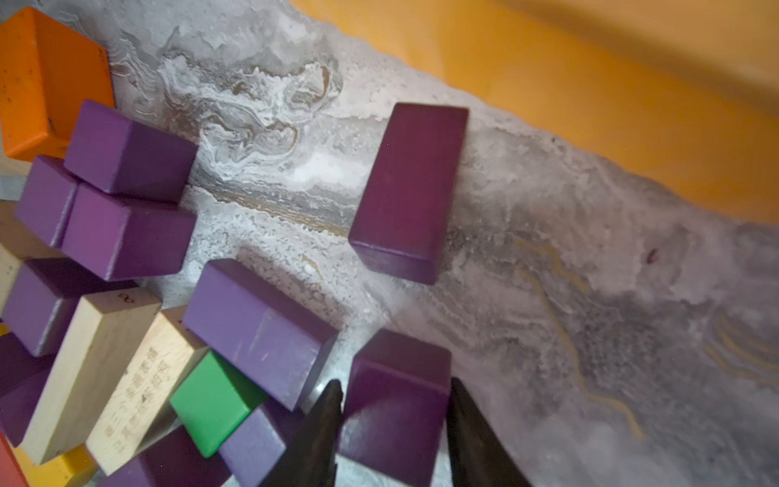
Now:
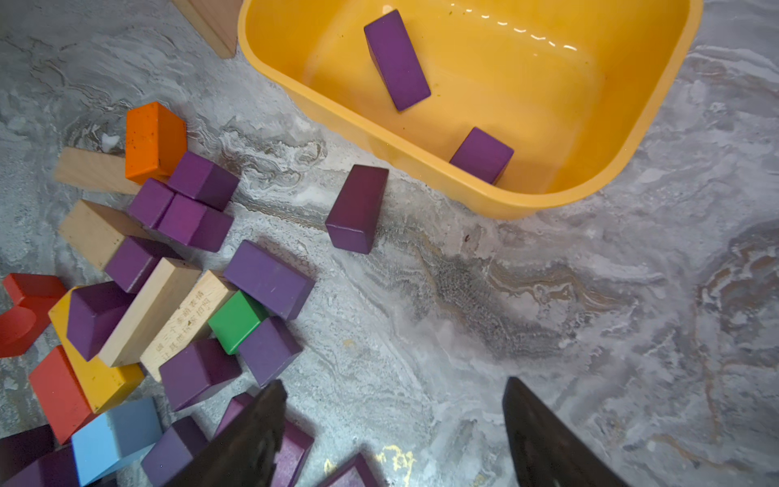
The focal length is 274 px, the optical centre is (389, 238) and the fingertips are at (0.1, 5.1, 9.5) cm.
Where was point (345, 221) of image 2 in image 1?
[390, 237]
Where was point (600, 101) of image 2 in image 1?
out of view
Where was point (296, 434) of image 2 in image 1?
out of view
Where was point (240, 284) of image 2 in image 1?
[210, 341]
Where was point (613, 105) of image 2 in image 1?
out of view
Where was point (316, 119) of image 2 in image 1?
[318, 15]
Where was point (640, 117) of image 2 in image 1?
out of view
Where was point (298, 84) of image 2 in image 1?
out of view
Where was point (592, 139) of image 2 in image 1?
out of view
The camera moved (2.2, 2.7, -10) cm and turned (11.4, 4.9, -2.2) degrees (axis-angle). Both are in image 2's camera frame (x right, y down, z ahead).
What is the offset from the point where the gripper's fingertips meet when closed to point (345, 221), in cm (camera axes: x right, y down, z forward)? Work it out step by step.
In image 1: (390, 237)
Lens distortion: small
Corrected for the turn = (390, 237) rotated by (-11.4, -4.9, 2.2) degrees = (365, 292)
Disparity in y = 292 - 221 = 71 px
Pixels from centre = 292 - 238 = 54 px
Depth = (focal length × move down - pixels from centre × move ahead) / disparity = (274 × 2.7 - 54 × (-10)) / 71 = (739.8 - (-540)) / 71 = 1279.8 / 71 = 18.0 cm
Right of the camera = (x - centre x) × depth / focal length = (345 - 389) × 18.0 / 274 = -2.9 cm
Down from the camera = (y - centre y) × depth / focal length = (221 - 238) × 18.0 / 274 = -1.1 cm
Offset = (right, down, depth) - fingertips = (-2.9, -1.1, 18.0) - (0.1, 5.1, 9.5) = (-3.0, -6.2, 8.5) cm
Between the fingers? no
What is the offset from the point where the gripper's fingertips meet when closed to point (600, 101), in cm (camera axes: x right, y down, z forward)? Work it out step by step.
In image 1: out of view, so can't triangulate
Depth by eye ≈ 18.9 cm
Right of the camera ≈ 14.6 cm
Down from the camera ≈ -8.8 cm
Offset = (right, down, depth) - fingertips = (14.6, -8.8, 18.9) - (0.1, 5.1, 9.5) = (14.5, -13.9, 9.4) cm
Between the fingers? no
